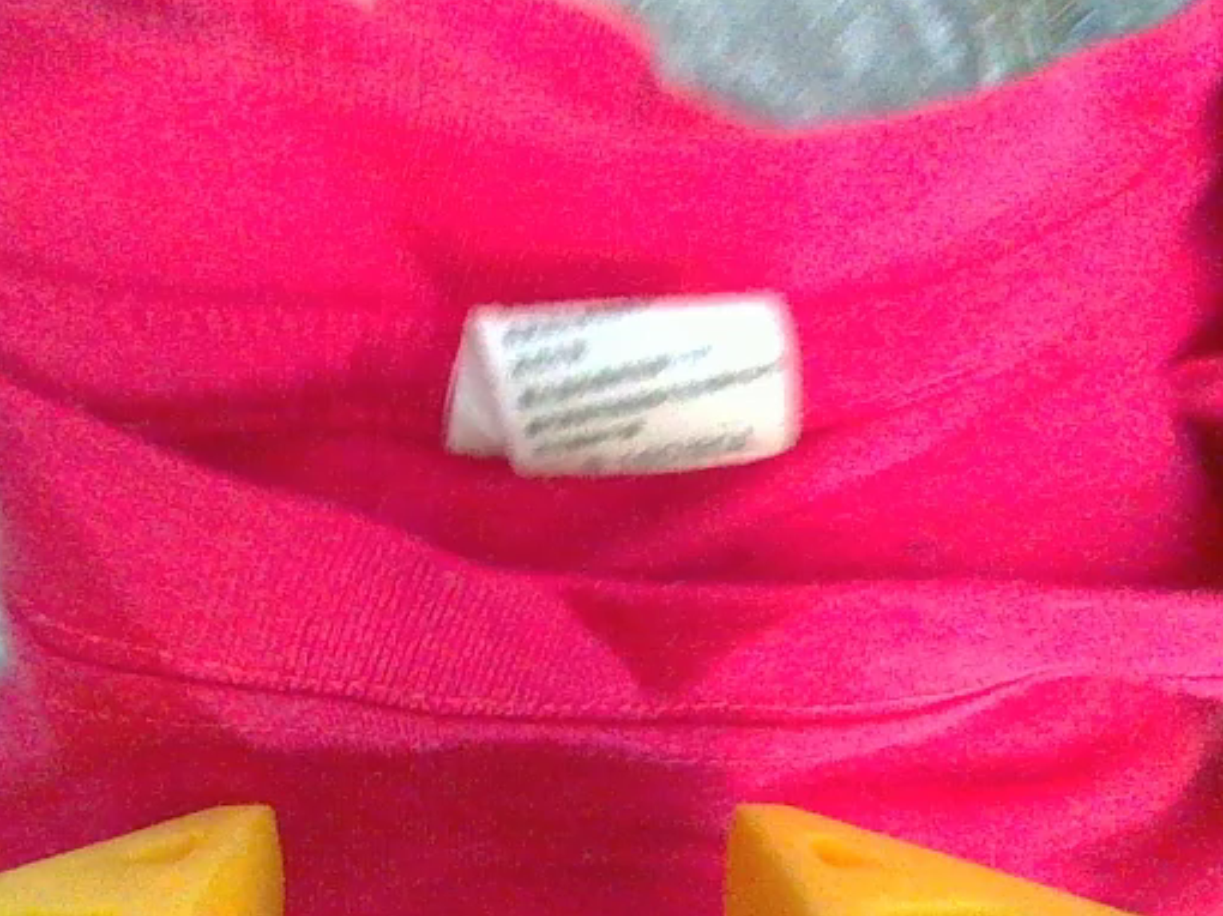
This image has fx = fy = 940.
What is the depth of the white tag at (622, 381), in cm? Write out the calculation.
Physical size ~ 2.1 cm
Edge pixels: (619, 303), (626, 473)
Size in the image = sqrt((626 - 619)**2 + (473 - 303)**2) = 170 px
Depth = focal length * physical size / size in the image = 940 * 2.1 / 170 = 11.6 cm
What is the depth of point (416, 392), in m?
0.12
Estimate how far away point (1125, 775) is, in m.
0.14
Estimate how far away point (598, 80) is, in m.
0.13
